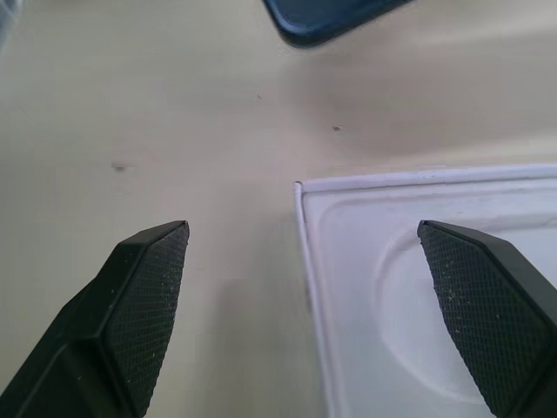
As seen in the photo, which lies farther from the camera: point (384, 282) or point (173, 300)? Point (384, 282).
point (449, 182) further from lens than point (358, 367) Yes.
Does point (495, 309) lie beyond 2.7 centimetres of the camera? Yes.
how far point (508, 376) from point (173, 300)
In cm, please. Roughly 7.4 centimetres.
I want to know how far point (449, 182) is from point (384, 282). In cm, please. Roughly 4.7 centimetres.
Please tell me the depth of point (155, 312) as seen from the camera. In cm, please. Roughly 7.4 centimetres.
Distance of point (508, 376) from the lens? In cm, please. Roughly 6.4 centimetres.
